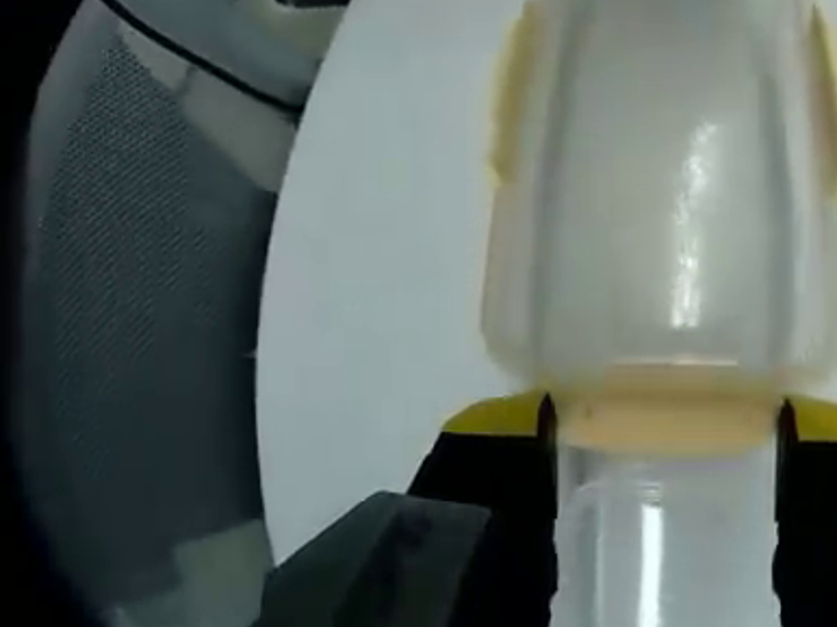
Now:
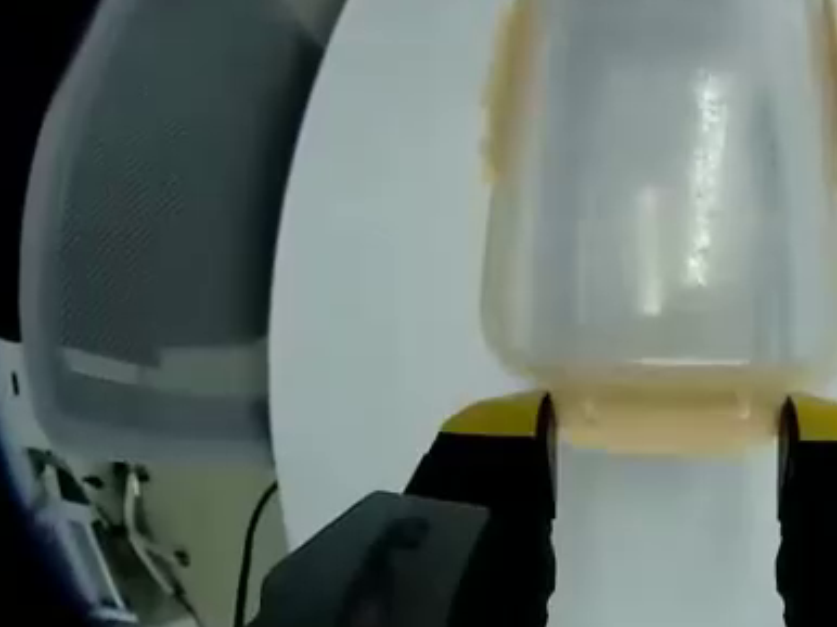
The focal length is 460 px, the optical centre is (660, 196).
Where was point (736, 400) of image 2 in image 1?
moved
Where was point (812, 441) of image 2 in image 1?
on the gripper
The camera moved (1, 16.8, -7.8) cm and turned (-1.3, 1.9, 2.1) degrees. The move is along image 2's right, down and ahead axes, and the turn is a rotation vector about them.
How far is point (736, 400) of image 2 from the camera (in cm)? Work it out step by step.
Match in image 1: it moved, so can't triangulate
Estimated depth ≈ 11.1 cm
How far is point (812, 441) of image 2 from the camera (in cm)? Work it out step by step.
Match in image 1: it moves with the camera, so can't triangulate
Estimated depth ≈ 8.5 cm
